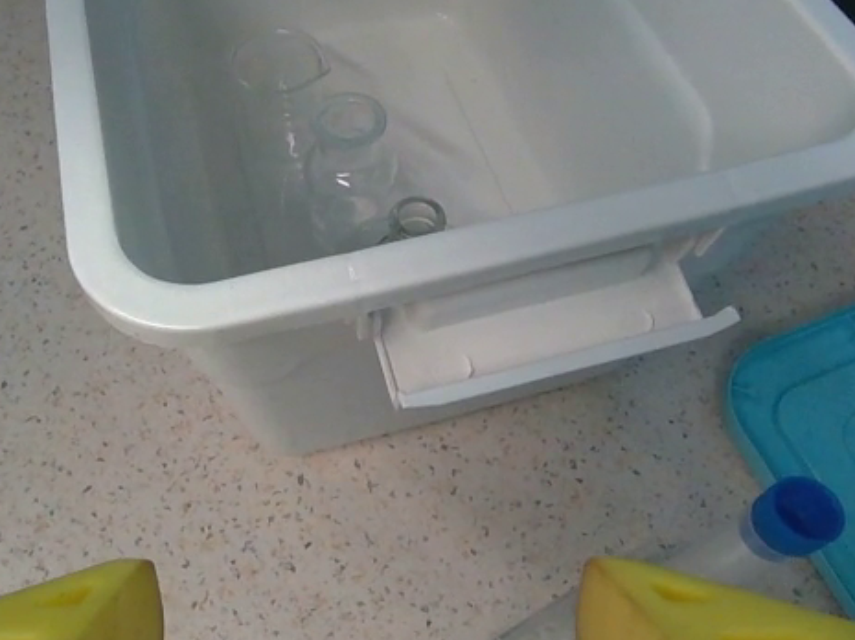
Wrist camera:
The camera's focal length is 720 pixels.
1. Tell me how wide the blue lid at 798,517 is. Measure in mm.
Roughly 18mm.
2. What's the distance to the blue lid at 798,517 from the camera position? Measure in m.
0.152m from the camera.
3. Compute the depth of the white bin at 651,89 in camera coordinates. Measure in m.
0.293m from the camera.
